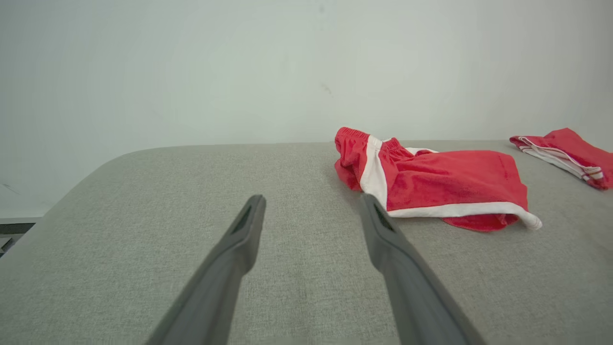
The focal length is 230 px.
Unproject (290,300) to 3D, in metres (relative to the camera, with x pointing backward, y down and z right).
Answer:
(-0.196, 0.098, -0.013)

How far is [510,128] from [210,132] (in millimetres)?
933

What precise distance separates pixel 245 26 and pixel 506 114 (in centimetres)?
80.3

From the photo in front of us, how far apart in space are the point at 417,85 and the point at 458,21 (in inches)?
6.73

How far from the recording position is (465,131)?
0.725 meters

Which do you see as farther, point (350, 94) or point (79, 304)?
point (350, 94)

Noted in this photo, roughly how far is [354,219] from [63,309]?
28.0 centimetres

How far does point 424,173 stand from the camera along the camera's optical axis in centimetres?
26.3

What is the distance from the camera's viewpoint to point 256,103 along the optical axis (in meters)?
0.596

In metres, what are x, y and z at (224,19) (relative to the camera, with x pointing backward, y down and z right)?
(-0.497, -0.356, -0.176)

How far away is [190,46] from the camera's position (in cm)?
51.4

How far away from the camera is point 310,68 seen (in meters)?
0.571

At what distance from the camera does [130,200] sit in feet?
0.982

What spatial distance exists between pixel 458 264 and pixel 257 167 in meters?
0.284

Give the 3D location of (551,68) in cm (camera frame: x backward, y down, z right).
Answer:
(-65.7, -34.6, 73.9)

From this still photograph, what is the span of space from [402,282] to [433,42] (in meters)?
0.707

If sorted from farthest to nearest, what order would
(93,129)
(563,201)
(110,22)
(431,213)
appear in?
(93,129) → (110,22) → (563,201) → (431,213)

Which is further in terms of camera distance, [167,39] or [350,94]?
[350,94]

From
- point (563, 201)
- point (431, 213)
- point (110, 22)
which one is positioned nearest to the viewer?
point (431, 213)

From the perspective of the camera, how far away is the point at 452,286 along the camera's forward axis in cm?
20.9

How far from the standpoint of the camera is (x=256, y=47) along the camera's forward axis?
532mm

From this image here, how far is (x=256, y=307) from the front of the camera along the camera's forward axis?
0.190 metres

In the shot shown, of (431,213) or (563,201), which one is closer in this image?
(431,213)
